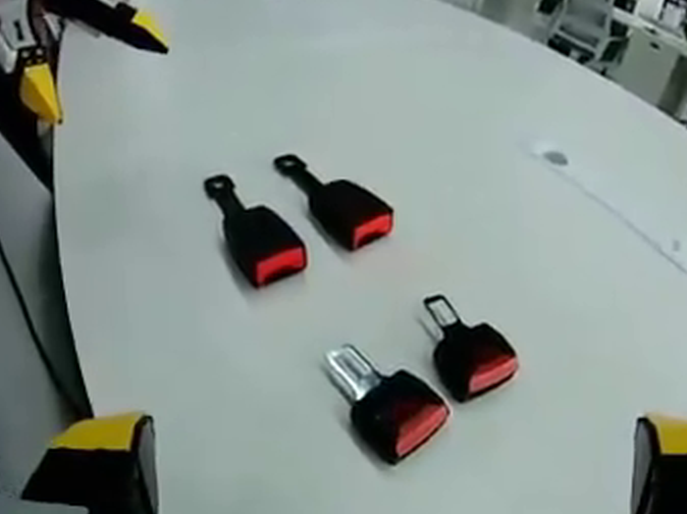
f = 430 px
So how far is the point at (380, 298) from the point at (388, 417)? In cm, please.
About 12.3 cm
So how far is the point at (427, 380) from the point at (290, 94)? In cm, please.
About 49.1 cm
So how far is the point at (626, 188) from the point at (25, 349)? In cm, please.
About 79.8 cm
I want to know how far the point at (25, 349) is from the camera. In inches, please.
About 10.9 in
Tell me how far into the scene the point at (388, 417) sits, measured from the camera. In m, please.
About 0.263 m
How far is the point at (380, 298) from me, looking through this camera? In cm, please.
About 36.6 cm
